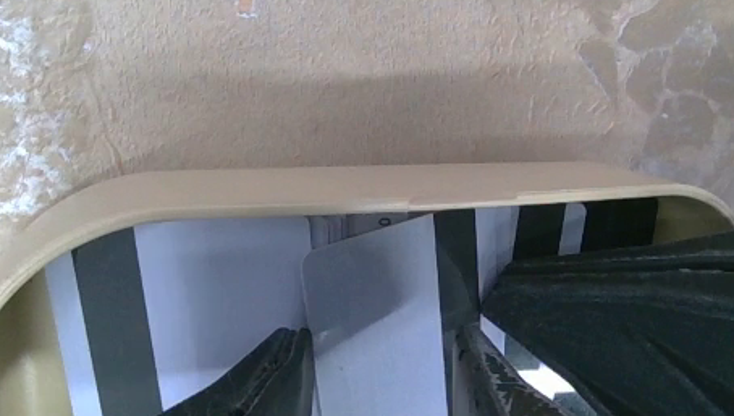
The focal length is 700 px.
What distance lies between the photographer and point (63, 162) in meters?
0.15

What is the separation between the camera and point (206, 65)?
0.528 ft

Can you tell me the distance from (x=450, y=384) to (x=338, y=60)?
0.277 feet

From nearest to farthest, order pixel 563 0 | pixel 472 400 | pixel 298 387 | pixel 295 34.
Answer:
pixel 472 400 < pixel 298 387 < pixel 295 34 < pixel 563 0

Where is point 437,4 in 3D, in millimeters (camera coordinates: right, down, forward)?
(18, -52, 177)

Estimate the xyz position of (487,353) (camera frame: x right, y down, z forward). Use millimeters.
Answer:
(22, 26, 122)

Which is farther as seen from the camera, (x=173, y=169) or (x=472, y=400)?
(x=173, y=169)

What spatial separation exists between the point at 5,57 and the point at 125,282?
0.05m

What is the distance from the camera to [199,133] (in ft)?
0.54

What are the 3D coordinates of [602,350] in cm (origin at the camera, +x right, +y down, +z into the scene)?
(5.5, 3.3, 15.8)

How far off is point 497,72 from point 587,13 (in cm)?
3.3

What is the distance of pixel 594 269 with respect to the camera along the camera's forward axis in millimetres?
159

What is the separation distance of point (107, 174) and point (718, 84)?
185 mm

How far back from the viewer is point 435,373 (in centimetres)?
17.0

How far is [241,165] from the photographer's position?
17.0cm

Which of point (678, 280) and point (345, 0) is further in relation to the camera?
point (345, 0)

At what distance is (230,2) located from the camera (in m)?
0.16

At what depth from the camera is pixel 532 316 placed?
0.17 meters

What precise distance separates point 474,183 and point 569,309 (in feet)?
0.12

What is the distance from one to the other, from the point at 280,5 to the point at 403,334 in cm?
8.2

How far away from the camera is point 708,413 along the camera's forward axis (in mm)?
146

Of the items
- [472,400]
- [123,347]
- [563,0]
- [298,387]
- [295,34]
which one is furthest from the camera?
[563,0]

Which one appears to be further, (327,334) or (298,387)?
(327,334)
